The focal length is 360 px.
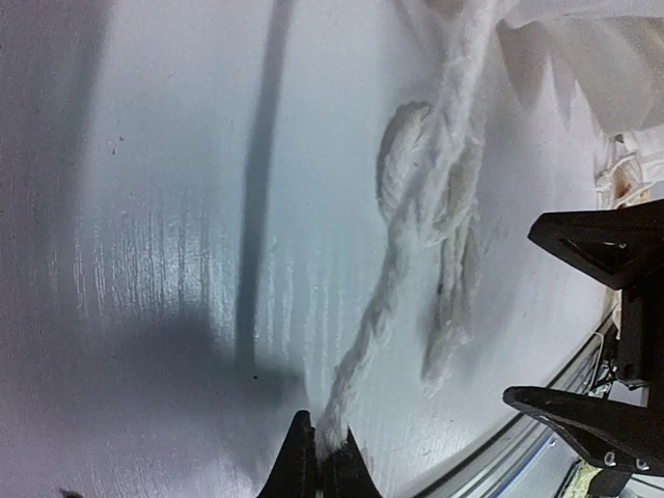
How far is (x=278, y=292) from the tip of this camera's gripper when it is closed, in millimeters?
41

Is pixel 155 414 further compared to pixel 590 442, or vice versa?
pixel 590 442

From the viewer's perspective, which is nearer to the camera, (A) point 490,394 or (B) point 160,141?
(B) point 160,141

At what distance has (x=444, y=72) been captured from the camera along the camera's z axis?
0.121 metres

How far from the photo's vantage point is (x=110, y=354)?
0.227ft

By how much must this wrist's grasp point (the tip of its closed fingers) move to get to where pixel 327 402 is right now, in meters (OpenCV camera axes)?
(0.002, 0.000, 0.016)

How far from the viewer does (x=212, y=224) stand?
8.0 centimetres

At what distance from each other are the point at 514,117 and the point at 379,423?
0.159 m

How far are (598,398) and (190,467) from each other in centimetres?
13.1

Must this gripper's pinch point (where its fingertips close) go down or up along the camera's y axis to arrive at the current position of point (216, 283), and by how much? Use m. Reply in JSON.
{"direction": "up", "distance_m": 0.043}

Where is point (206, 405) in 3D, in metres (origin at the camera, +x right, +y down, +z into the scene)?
(-0.031, 0.043, 0.085)

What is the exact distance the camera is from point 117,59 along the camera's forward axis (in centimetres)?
6.1

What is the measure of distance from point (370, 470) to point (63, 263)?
0.138m

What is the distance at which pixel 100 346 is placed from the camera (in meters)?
0.068

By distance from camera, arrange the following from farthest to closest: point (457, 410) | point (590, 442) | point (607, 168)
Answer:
1. point (607, 168)
2. point (457, 410)
3. point (590, 442)

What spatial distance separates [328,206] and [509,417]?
0.757ft

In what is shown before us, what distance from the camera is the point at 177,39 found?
2.67 inches

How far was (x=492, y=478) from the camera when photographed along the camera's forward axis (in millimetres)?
201

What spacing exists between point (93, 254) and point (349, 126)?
7.5 cm

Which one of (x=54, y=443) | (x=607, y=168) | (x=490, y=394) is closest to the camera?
(x=54, y=443)

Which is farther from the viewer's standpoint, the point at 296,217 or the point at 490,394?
the point at 490,394

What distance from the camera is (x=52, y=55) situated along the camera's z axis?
52 millimetres

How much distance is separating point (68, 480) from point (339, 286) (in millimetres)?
98

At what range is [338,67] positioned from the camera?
0.094 metres

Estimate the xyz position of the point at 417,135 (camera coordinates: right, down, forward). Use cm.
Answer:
(3.2, -3.7, 11.5)

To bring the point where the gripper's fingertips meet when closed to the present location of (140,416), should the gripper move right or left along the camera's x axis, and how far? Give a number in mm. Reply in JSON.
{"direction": "left", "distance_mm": 45}

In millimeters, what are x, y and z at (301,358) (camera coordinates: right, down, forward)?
(-6, 34, 101)
